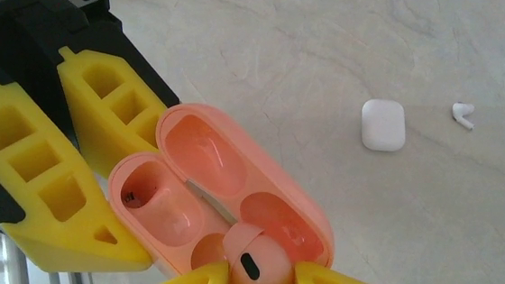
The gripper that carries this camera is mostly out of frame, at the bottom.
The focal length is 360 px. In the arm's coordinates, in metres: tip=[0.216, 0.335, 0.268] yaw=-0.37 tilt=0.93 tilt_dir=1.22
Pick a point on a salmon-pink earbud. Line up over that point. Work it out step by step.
Salmon-pink earbud: at (259, 261)
Where the gripper would land: (261, 281)
Gap right in the picture ~ 0.000 m
Gap up in the picture ~ 0.003 m
Picture right, in the arm's axes = (cos(yaw), sin(yaw)) = (cos(-0.37), sin(-0.37)) = (0.932, -0.362)
Picture up, in the arm's axes = (-sin(yaw), cos(yaw)) = (0.362, 0.932)
Move = gap right * picture right + gap up * picture up = 0.000 * (0.932, -0.362) + 0.003 * (0.362, 0.932) = (0.001, 0.003) m
Target = tip + move = (0.216, 0.335) + (0.001, 0.003) = (0.217, 0.338) m
Length of the move = sqrt(0.001**2 + 0.003**2) = 0.003 m
Lined up before moving (within 0.02 m)? 0.003 < 0.02, so yes
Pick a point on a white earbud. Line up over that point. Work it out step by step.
White earbud: at (463, 114)
Where the gripper would land: (261, 281)
Gap right in the picture ~ 0.218 m
Gap up in the picture ~ 0.196 m
Picture right, in the arm's axes = (cos(yaw), sin(yaw)) = (cos(-0.37), sin(-0.37)) = (0.932, -0.362)
Picture up, in the arm's axes = (-sin(yaw), cos(yaw)) = (0.362, 0.932)
Move = gap right * picture right + gap up * picture up = 0.218 * (0.932, -0.362) + 0.196 * (0.362, 0.932) = (0.274, 0.104) m
Target = tip + move = (0.216, 0.335) + (0.274, 0.104) = (0.490, 0.439) m
Length of the move = sqrt(0.274**2 + 0.104**2) = 0.293 m
Lined up before moving (within 0.02 m)? 0.293 >= 0.02, so no
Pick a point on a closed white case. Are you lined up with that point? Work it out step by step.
Closed white case: at (382, 123)
Where the gripper would land: (261, 281)
Gap right in the picture ~ 0.124 m
Gap up in the picture ~ 0.182 m
Picture right, in the arm's axes = (cos(yaw), sin(yaw)) = (cos(-0.37), sin(-0.37)) = (0.932, -0.362)
Picture up, in the arm's axes = (-sin(yaw), cos(yaw)) = (0.362, 0.932)
Move = gap right * picture right + gap up * picture up = 0.124 * (0.932, -0.362) + 0.182 * (0.362, 0.932) = (0.181, 0.125) m
Target = tip + move = (0.216, 0.335) + (0.181, 0.125) = (0.397, 0.460) m
Length of the move = sqrt(0.181**2 + 0.125**2) = 0.220 m
Lined up (within 0.02 m)? 0.220 >= 0.02, so no
